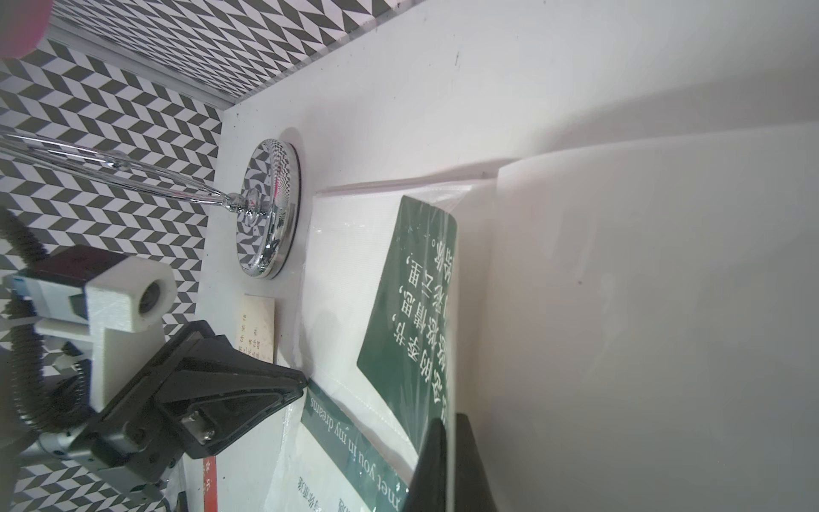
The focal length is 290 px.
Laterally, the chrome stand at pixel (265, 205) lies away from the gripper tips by 17.3 cm left.
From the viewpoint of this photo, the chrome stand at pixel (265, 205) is 31.0 cm away.
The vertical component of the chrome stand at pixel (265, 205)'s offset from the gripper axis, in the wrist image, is 0.1 cm up.
